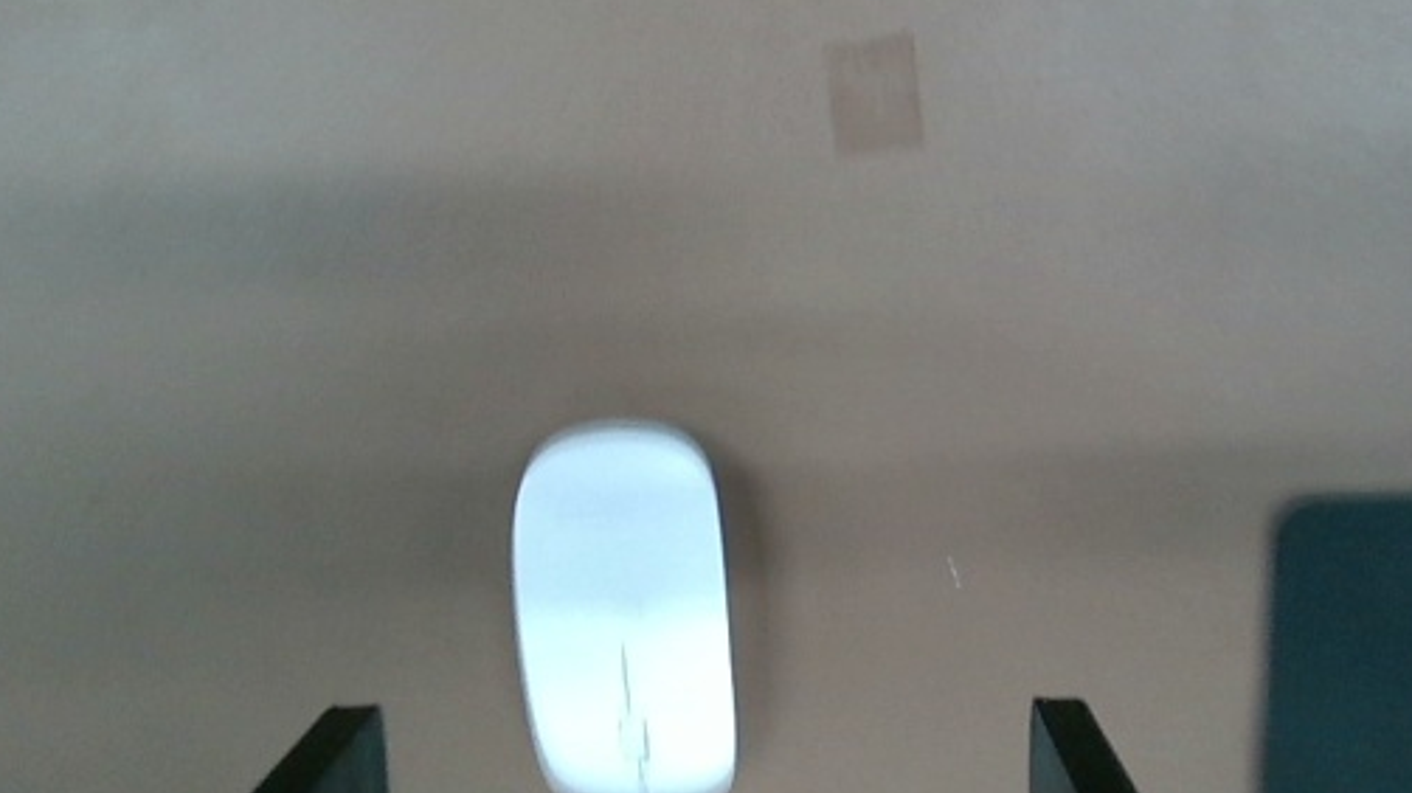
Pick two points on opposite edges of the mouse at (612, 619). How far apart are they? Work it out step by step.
Physical size ≈ 5.8 cm
Opposite edges: (519, 626), (726, 611)
Size in the image = √((726 - 519)² + (626 - 611)²) = 208 px
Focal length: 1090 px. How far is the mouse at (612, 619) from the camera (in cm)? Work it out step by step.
Depth = focal length × physical size / size in the image = 1090 × 5.8 / 208 = 30.4 cm
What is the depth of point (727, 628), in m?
0.31
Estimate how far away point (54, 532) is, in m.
0.32
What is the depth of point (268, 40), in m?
0.29
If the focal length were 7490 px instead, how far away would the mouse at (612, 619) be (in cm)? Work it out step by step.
Depth = focal length × physical size / size in the image = 7490 × 5.8 / 208 = 208.9 cm
